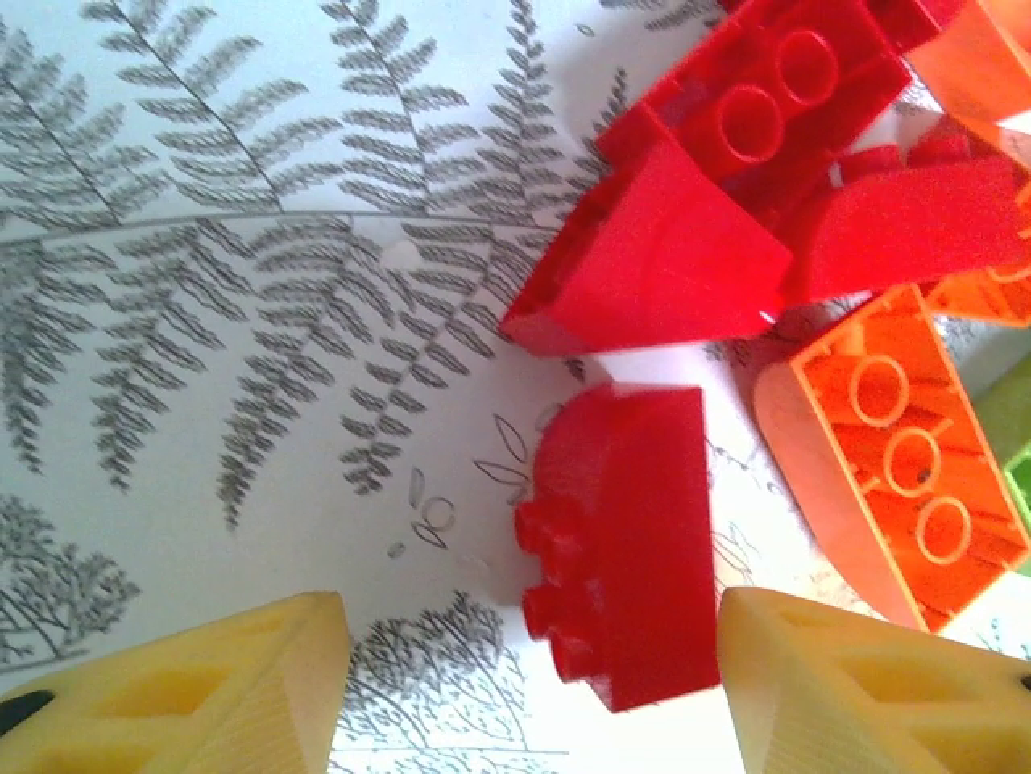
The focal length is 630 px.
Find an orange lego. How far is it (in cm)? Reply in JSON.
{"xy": [867, 423], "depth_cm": 11.5}
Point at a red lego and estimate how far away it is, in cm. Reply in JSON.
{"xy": [617, 528], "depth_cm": 9.1}
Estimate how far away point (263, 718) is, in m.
0.066
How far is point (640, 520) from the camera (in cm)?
9.2
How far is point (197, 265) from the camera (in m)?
0.103
